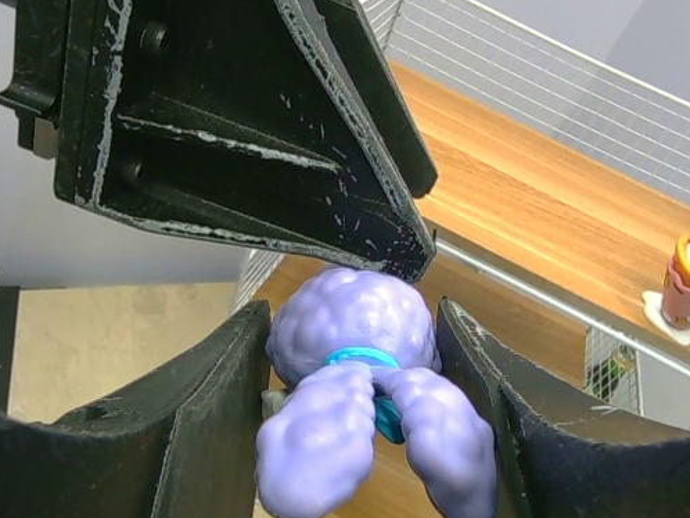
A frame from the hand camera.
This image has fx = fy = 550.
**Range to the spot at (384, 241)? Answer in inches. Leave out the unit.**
5.2

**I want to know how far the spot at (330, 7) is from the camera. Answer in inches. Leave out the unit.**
5.9

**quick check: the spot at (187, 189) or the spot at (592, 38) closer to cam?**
spot at (187, 189)

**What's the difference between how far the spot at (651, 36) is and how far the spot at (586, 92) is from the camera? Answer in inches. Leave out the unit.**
9.3

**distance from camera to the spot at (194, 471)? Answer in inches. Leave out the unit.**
3.0

